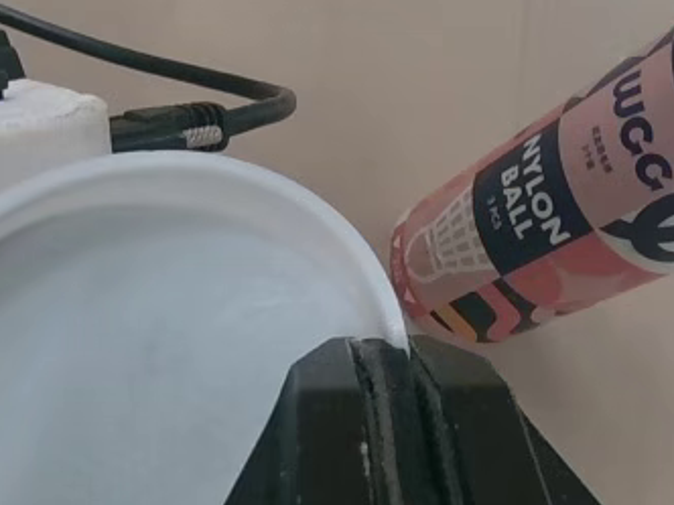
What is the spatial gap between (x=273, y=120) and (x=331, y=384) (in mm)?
131

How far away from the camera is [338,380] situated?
80mm

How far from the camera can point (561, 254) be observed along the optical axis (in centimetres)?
25.1

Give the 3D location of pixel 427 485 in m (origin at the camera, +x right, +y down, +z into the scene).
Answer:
(0.007, 0.020, 0.066)

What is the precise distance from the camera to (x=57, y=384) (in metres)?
0.102

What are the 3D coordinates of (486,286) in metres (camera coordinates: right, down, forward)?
(0.050, 0.012, 0.277)

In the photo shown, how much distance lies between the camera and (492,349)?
1.072ft

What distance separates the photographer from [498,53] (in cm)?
39.8

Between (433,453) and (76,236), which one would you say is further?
(76,236)

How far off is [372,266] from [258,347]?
0.019 metres

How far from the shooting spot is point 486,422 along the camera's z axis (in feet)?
0.233

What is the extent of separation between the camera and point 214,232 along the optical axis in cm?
10.6

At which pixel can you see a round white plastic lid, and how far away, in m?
(70, 424), 0.102 m

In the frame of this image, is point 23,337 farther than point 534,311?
No

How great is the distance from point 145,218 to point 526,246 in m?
0.176

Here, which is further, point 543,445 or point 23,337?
point 23,337

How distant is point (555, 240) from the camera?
0.818 feet

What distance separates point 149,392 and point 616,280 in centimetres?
18.6
